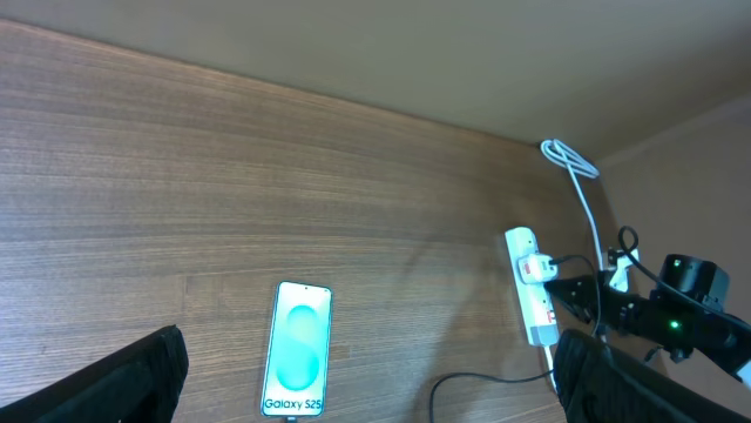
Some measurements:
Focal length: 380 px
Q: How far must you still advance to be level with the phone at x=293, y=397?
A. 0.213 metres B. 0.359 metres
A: A
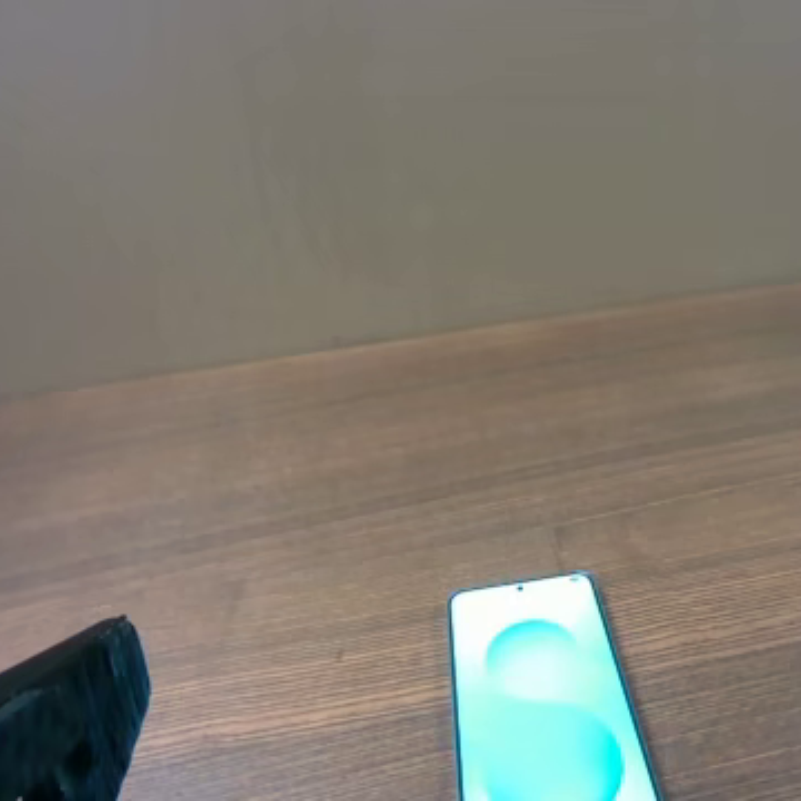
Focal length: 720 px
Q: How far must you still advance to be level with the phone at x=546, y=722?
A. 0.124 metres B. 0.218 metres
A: A
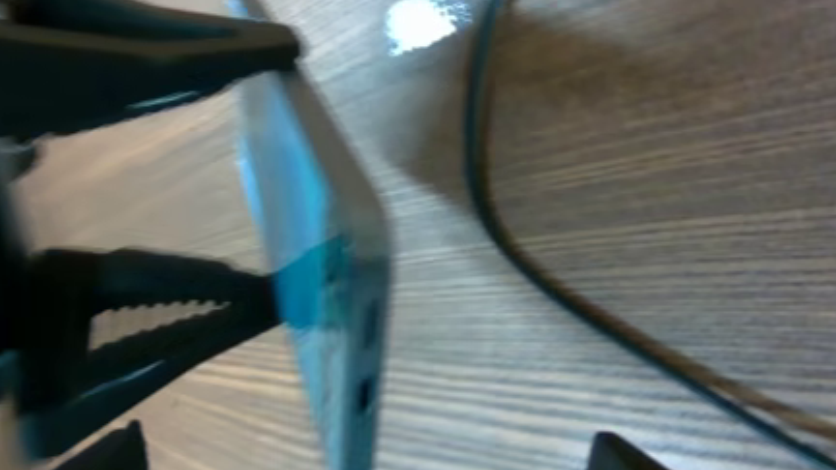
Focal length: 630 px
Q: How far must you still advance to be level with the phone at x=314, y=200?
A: 0.031 metres.
